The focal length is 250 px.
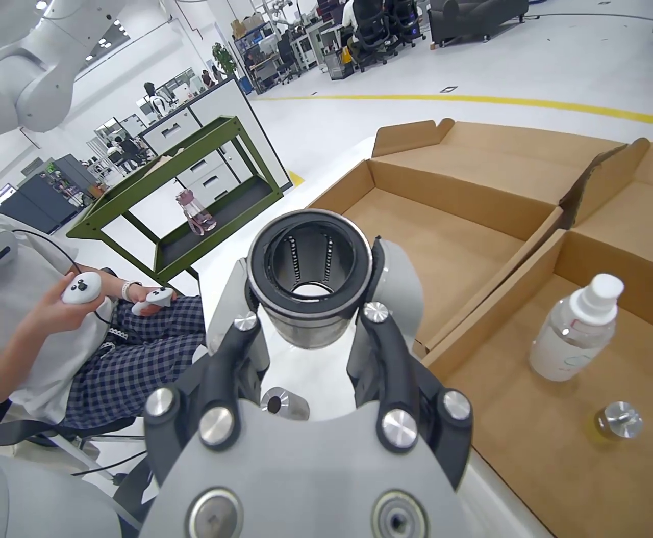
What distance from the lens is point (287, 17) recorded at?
488.2cm

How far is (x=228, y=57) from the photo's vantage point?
5.279 m

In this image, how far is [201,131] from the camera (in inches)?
42.14

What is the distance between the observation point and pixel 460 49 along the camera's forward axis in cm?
265.5

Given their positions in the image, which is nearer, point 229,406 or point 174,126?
point 229,406

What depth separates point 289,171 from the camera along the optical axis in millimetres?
2348

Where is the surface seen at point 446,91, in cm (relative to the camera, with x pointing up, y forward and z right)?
(145.3, 205.4, 115.9)

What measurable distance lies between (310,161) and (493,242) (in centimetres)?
215.2

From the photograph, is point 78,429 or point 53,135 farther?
point 53,135

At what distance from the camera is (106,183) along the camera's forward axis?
5.055m

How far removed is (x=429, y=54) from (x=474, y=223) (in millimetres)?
3851

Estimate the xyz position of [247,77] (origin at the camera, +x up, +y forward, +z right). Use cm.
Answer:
(414.2, 549.7, -156.6)

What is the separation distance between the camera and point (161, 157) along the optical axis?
1.070m

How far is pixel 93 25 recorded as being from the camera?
34.7 cm

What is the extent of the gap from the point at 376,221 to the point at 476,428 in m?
0.325

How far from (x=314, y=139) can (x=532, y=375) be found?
9.097 feet

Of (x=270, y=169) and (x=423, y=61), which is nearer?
(x=270, y=169)
